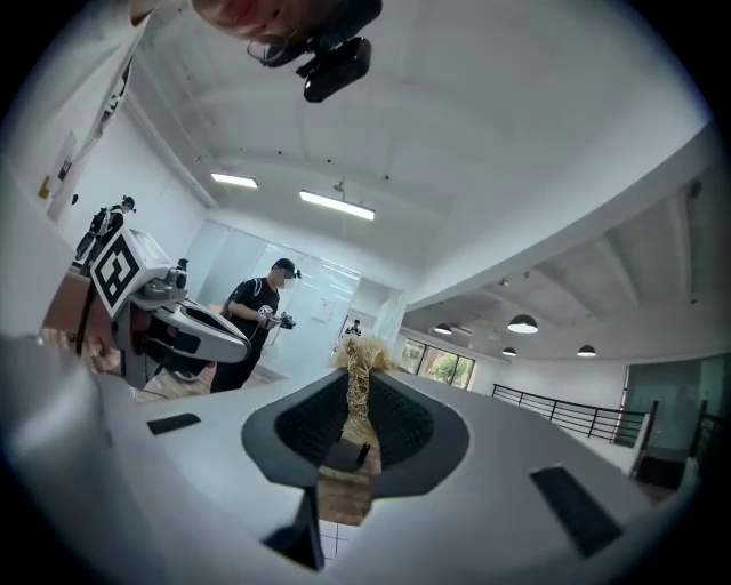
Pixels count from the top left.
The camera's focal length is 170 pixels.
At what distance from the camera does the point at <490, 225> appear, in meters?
Close to 1.464 m.
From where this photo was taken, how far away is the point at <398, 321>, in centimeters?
It's about 325.0 cm away.
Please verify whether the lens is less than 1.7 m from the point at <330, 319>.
No
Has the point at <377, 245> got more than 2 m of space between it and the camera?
Yes
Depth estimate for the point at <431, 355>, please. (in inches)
Roughly 239.8 in from the viewpoint.
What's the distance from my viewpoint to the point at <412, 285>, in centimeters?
Approximately 345.9 cm.
